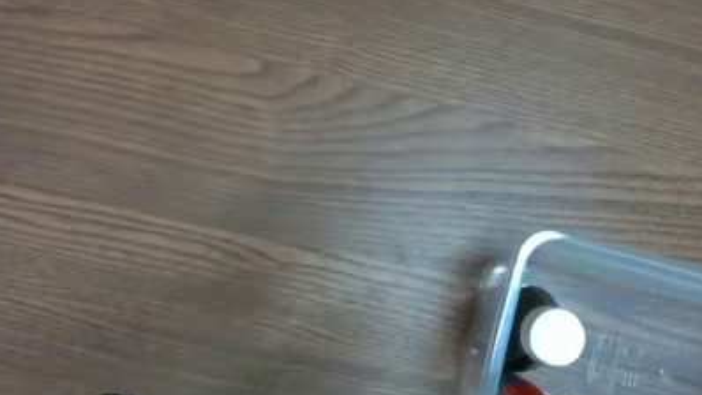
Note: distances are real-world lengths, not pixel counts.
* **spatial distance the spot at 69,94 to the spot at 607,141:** 381 millimeters.
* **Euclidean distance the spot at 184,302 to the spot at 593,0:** 372 millimeters.
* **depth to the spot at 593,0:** 429 millimeters.
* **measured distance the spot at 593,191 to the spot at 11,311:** 405 millimeters.
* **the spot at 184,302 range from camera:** 391 millimeters.
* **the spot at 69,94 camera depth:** 408 millimeters.
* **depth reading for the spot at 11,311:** 388 millimeters.
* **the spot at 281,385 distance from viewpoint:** 385 millimeters.
